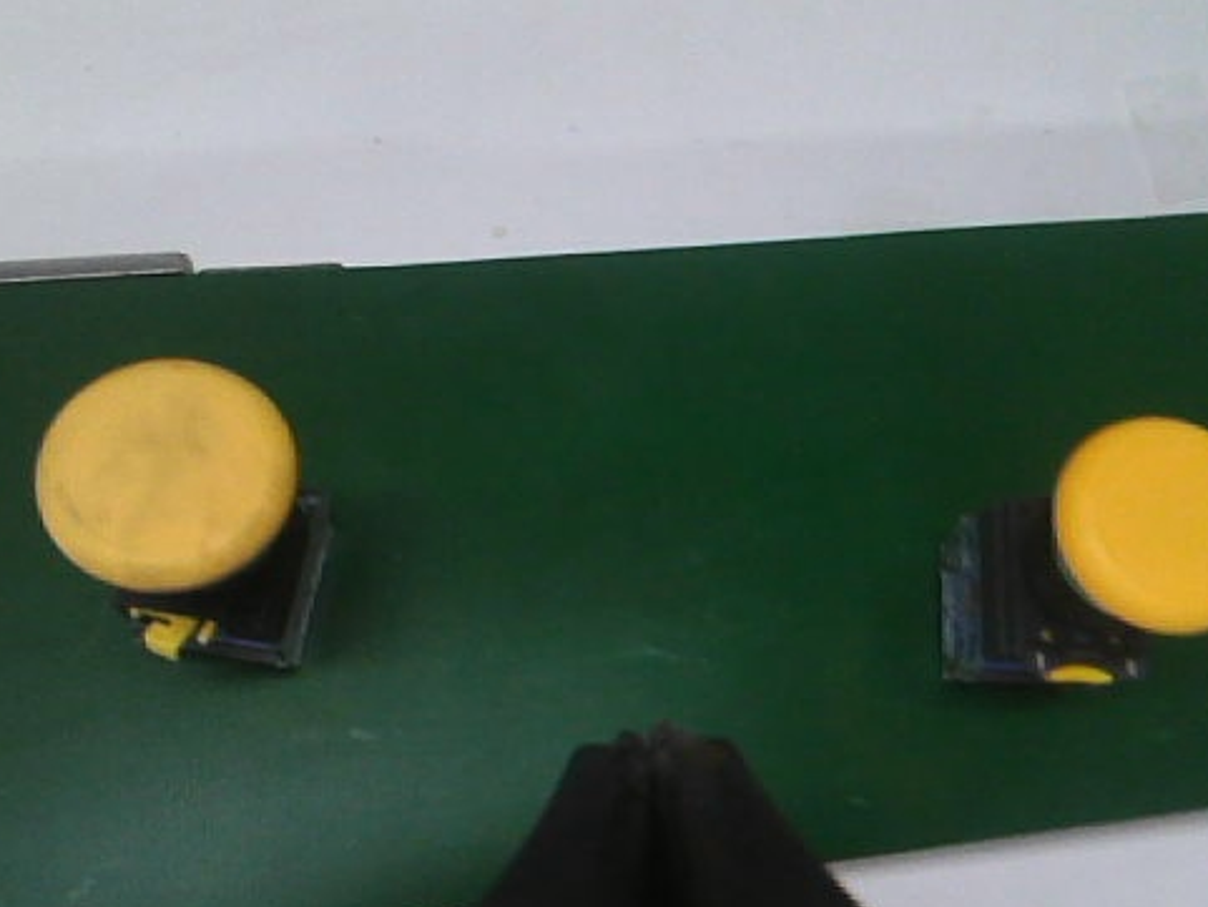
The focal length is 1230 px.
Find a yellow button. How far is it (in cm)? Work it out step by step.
Location: (167, 471)
Opposite edges: (167, 360), (167, 589)
Apparent size = 589 − 360 = 229 px
Physical size ≈ 3.7 cm
Depth = focal length × physical size / apparent size = 1230 × 3.7 / 229 = 19.9 cm
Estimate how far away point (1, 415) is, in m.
0.266
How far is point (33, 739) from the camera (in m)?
0.248
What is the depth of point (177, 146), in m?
0.363
